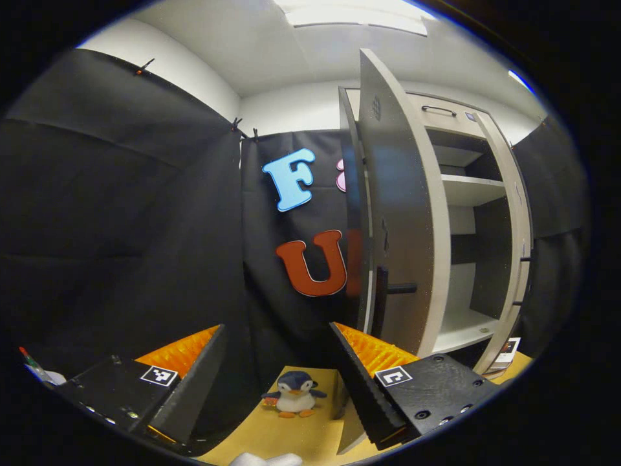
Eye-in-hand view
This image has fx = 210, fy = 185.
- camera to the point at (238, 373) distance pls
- Depth: 79.5 centimeters.
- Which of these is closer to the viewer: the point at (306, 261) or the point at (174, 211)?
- Going with the point at (174, 211).
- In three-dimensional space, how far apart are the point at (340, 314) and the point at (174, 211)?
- ~90.3 centimeters
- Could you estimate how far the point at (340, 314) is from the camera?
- Depth: 96.4 centimeters.
